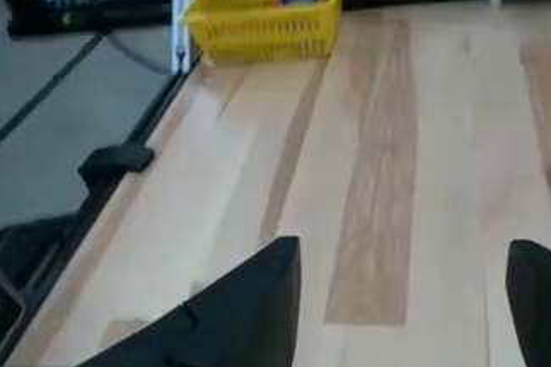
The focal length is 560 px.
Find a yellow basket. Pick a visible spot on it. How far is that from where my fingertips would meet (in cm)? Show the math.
Where the fingertips would meet: at (408, 261), depth ≈ 10.9 cm
Yellow basket: at (248, 29), depth ≈ 52.7 cm
Forward = object depth − fingertip depth = 52.7 − 10.9 = 41.8 cm
Right of the fingertips ≈ -11.1 cm
Down from the fingertips ≈ -14.9 cm
Total distance = √(forward² + right² + down²) = √(41.8² + (-11.1)² + (-14.9)²) = 45.7 cm
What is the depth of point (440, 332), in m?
0.291
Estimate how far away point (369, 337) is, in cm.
29.4
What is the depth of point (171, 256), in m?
0.361
